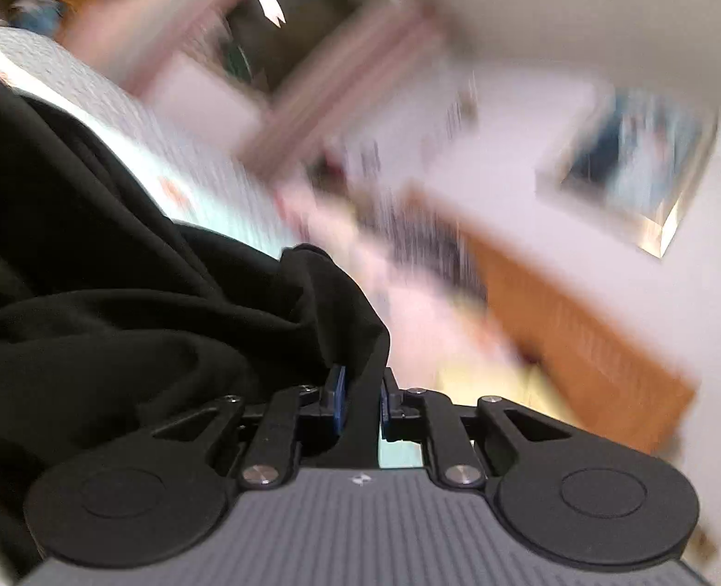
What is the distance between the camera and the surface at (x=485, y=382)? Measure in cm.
about 59.6 cm
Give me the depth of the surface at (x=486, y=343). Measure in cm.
about 71.5 cm
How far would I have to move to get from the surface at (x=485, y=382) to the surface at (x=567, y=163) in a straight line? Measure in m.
about 1.433 m
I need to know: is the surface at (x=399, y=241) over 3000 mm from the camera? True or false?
false
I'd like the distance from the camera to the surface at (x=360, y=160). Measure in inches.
about 102.4 in
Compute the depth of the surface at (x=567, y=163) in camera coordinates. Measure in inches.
about 56.5 in
